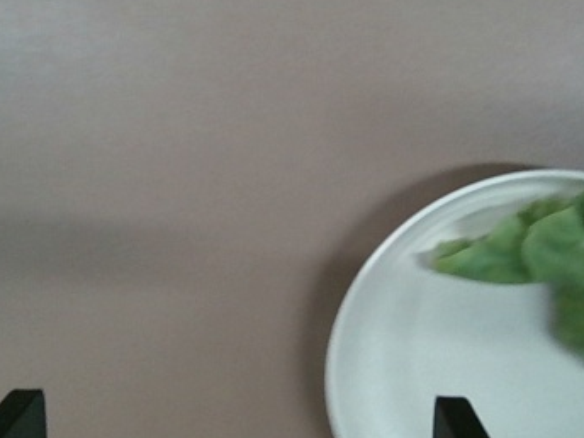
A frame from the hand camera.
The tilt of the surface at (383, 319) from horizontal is 19 degrees.
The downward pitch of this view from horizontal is 78 degrees.
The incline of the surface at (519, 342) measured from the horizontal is 1 degree.
